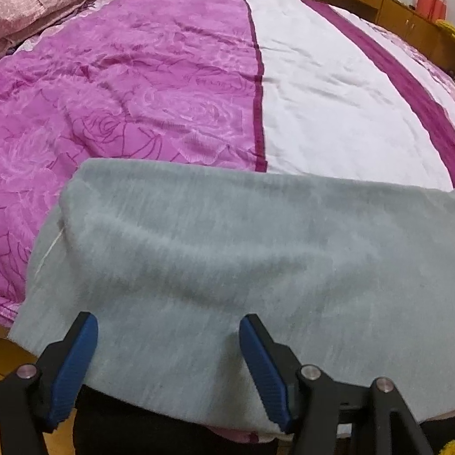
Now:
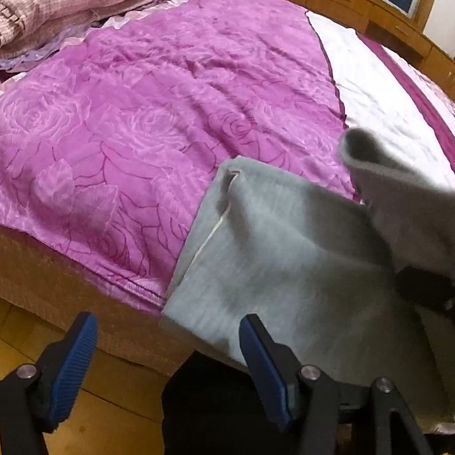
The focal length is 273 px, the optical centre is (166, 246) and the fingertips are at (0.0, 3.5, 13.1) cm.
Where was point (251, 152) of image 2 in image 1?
[114, 149]
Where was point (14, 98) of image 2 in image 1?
out of view
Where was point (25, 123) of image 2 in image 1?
out of view
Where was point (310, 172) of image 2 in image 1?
[190, 151]
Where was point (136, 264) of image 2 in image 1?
[4, 291]
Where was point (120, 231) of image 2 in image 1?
out of view
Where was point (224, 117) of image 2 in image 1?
[94, 118]
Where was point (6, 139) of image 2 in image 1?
out of view
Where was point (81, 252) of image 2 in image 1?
out of view
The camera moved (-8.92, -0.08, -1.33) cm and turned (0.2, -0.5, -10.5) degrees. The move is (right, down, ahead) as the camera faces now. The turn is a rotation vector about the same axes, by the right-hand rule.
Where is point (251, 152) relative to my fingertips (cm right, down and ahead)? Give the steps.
Same point in image 1: (114, 149)
Lens distortion: too large to triangulate
Depth: about 20.0 cm
Right of the camera: about 6.7 cm
Down from the camera: about -7.4 cm
Offset = (right, down, depth) - fingertips = (6.7, -7.4, 20.0) - (0.0, 3.5, 13.1) = (6.7, -10.9, 6.9) cm
Between the fingers? no
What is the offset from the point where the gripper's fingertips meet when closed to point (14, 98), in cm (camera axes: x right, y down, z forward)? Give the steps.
Same point in image 1: out of view, so can't triangulate
Depth: about 19.7 cm
Right of the camera: about -14.1 cm
Down from the camera: about -13.8 cm
Offset = (right, down, depth) - fingertips = (-14.1, -13.8, 19.7) - (0.0, 3.5, 13.1) = (-14.1, -17.3, 6.6) cm
Between the fingers? no
